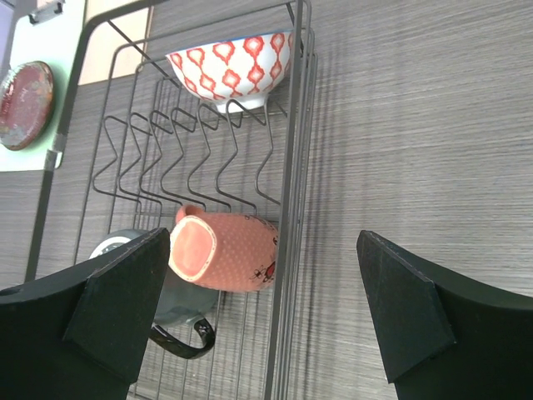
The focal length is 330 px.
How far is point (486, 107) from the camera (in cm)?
26.4
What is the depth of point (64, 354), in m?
0.074
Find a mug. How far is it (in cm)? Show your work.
Location: (221, 250)
Edges: (216, 288), (229, 213)
Size in the image = sqrt((229 - 216)**2 + (288 - 213)**2) = 76 px
True size ~ 5.6 cm
Depth = focal length * true size / size in the image = 330 * 5.6 / 76 = 24.3 cm
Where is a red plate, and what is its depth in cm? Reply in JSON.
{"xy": [27, 89], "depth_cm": 56.2}
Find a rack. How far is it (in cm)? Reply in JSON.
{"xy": [167, 152], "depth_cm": 40.9}
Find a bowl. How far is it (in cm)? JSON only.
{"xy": [241, 68], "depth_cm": 25.5}
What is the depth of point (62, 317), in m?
0.073
